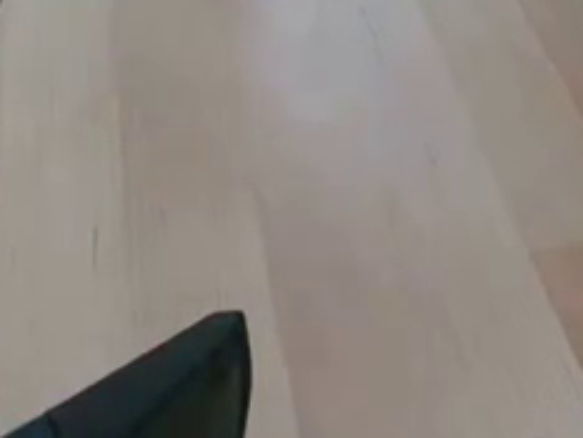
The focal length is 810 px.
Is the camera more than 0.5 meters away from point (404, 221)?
No
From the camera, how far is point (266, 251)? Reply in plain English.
That's 0.297 meters.
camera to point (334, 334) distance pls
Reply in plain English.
0.272 meters from the camera.
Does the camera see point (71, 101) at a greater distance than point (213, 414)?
Yes
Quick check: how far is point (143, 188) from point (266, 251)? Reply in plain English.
They're about 0.057 meters apart.
